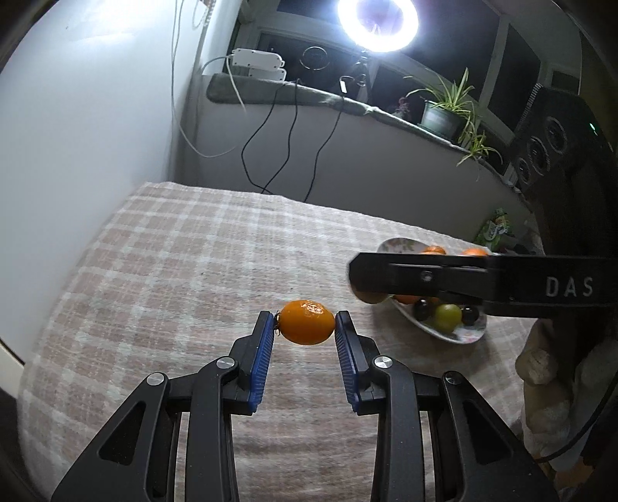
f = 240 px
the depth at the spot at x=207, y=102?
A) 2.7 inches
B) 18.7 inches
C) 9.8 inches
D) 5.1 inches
B)
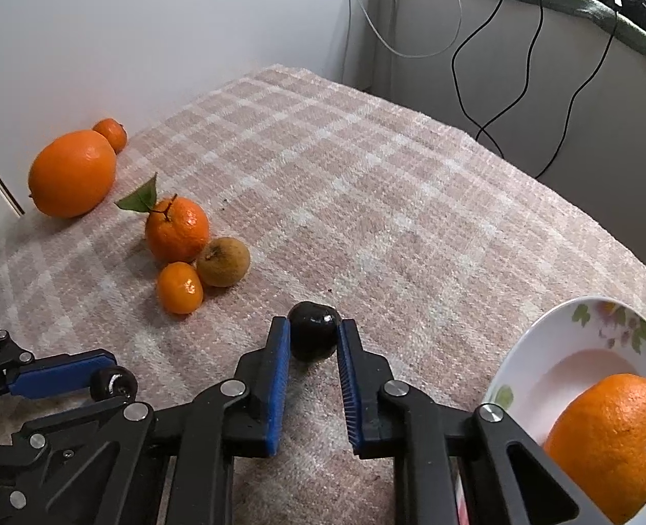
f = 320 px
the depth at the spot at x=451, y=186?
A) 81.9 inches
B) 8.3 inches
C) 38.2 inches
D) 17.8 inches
B)
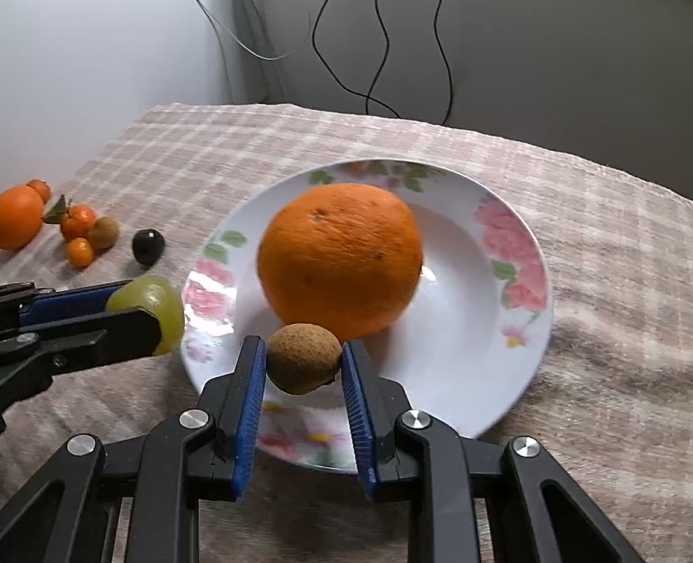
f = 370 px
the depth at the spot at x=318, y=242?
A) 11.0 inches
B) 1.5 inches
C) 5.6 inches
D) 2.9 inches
C)
